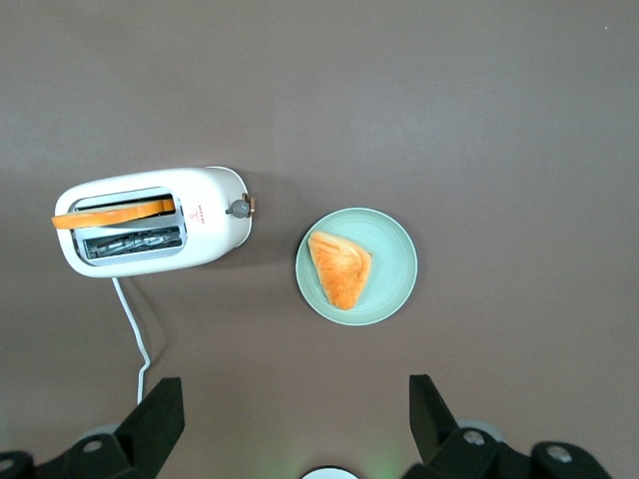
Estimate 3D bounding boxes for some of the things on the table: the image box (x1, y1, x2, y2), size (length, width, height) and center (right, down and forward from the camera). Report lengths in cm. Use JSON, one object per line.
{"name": "white toaster", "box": [53, 167, 255, 277], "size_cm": [24.4, 12.7, 23.1], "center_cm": [-21.1, -2.9, 53.7]}
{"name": "light green plate", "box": [296, 208, 417, 325], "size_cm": [19.7, 19.6, 1.8], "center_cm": [6.2, 4.7, 64.9]}

